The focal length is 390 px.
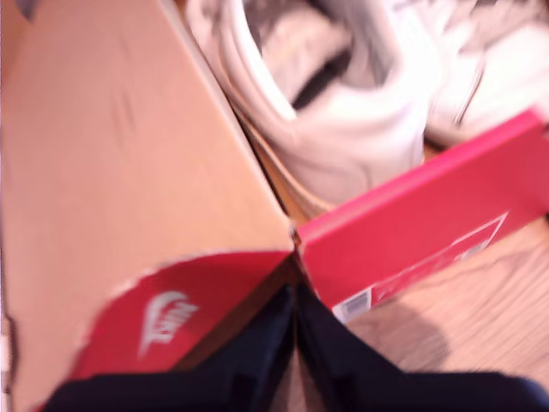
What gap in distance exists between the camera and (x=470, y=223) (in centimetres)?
16.3

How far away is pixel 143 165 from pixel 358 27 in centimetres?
13.6

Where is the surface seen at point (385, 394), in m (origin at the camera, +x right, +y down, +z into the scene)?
(0.014, 0.025, 0.053)

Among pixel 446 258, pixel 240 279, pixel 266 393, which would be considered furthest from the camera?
pixel 446 258

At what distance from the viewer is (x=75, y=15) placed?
236 millimetres

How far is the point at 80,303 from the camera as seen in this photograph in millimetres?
171

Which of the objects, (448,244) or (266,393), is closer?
(266,393)

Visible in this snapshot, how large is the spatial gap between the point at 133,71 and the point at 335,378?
16.0 cm

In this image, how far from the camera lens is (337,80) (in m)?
0.229

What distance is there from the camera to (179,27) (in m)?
0.166

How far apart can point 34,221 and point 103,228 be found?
77 mm

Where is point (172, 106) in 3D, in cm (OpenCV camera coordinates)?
(-4.4, -4.2, 15.2)

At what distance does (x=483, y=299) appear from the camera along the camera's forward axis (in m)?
0.205

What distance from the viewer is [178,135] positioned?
0.483 feet

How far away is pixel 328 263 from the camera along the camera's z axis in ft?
0.413

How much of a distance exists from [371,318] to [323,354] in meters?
0.134

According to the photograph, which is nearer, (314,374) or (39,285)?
(314,374)

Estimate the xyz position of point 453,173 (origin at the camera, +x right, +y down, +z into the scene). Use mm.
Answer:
(50, -12, 114)

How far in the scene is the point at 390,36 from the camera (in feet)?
0.607

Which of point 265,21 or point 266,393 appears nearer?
point 266,393

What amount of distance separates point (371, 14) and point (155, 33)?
0.343 feet

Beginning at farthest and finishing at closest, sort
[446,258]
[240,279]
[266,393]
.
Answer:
[446,258], [240,279], [266,393]

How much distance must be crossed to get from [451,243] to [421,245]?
0.027 meters
